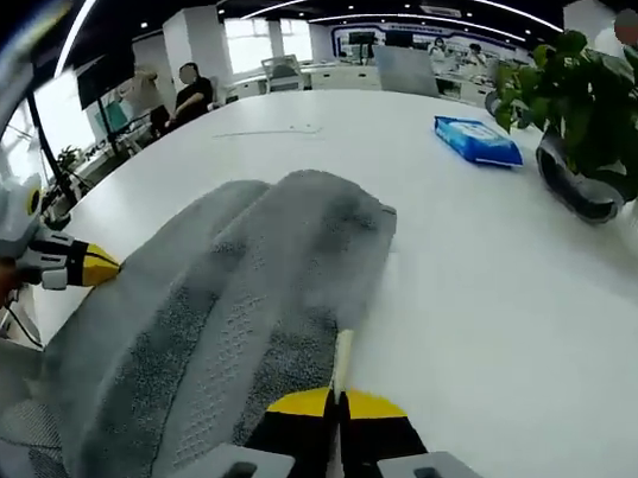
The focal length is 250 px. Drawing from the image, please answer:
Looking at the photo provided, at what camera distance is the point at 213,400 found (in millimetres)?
98

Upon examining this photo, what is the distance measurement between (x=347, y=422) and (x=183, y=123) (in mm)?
2468

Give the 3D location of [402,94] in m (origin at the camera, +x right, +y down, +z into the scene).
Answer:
(0.301, -0.561, 0.801)

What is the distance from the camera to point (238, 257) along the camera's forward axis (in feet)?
0.52

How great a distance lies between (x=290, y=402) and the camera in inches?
3.22

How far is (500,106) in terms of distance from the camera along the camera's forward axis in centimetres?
31.1

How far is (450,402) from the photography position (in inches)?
4.07

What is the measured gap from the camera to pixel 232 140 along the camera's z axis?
1.649ft

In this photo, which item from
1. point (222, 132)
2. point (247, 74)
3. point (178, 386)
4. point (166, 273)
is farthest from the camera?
point (247, 74)

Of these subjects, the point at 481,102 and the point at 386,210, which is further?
the point at 481,102

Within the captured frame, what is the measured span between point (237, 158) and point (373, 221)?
1.014 ft

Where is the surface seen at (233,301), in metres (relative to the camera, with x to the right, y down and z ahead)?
(-0.050, 0.035, 0.136)

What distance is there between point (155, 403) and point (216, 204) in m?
0.17

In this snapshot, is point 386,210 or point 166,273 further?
point 386,210

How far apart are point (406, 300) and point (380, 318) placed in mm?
24

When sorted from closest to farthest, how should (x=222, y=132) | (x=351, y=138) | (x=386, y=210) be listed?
(x=386, y=210) → (x=351, y=138) → (x=222, y=132)

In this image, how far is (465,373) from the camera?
4.51 inches

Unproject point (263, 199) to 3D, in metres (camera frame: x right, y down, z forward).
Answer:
(-0.045, -0.032, 0.198)

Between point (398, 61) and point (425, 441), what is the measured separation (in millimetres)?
1706

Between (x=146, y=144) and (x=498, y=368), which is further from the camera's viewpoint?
(x=146, y=144)

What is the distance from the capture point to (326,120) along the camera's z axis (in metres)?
0.52

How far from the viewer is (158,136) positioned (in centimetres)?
185.9

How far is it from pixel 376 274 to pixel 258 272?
76 millimetres
